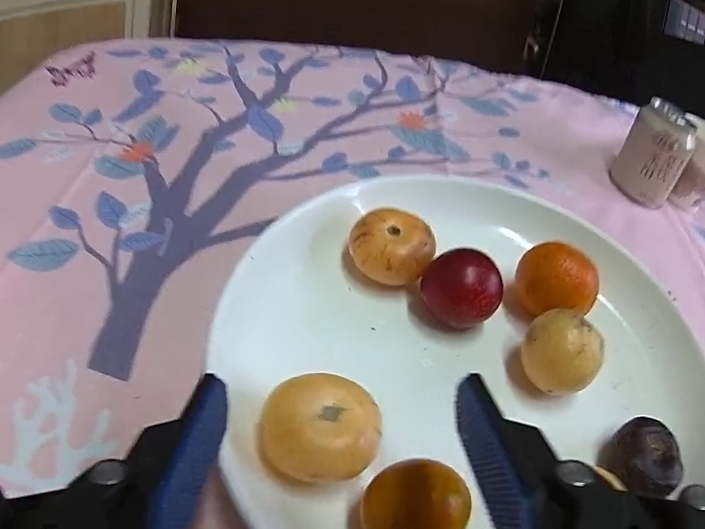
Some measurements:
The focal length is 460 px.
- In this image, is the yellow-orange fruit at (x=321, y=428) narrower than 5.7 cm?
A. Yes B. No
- A
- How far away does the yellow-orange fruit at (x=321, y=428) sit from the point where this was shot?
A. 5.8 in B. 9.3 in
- A
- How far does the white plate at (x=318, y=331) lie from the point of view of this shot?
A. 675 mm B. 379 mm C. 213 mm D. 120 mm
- C
